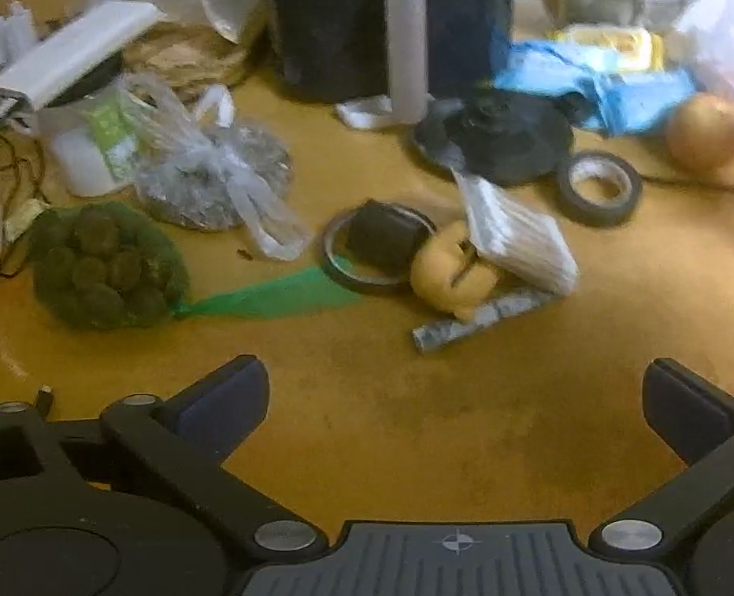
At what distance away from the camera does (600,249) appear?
1.420ft

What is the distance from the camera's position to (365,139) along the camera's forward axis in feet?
1.786

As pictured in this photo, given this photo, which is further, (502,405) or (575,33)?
(575,33)

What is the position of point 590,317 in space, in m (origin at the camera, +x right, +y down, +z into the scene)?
(0.156, 0.016, 0.393)

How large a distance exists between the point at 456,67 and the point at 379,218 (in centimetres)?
23.2

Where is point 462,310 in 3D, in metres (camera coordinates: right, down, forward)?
(0.062, 0.008, 0.381)

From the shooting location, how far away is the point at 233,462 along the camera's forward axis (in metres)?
0.346

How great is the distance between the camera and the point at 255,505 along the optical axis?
0.241 ft

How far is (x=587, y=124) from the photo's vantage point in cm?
53.0

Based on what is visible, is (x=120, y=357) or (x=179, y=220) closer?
(x=120, y=357)

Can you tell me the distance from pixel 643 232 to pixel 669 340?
110mm

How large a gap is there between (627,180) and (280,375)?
12.48 inches

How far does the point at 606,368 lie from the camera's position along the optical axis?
36.5 cm

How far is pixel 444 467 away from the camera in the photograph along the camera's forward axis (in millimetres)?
335

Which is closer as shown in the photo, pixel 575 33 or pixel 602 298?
pixel 602 298

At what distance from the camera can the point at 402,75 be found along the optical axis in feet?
1.562

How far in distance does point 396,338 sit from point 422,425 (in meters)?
0.068

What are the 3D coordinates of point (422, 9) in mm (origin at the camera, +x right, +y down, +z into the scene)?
(41, -238, 443)

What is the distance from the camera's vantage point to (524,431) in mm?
344

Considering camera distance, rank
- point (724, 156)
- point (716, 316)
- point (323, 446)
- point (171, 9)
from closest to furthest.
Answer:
point (323, 446), point (716, 316), point (724, 156), point (171, 9)

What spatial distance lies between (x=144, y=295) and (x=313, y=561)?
37.6 centimetres

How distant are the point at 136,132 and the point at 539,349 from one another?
0.386 metres

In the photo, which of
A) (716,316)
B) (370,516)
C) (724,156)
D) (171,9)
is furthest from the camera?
(171,9)
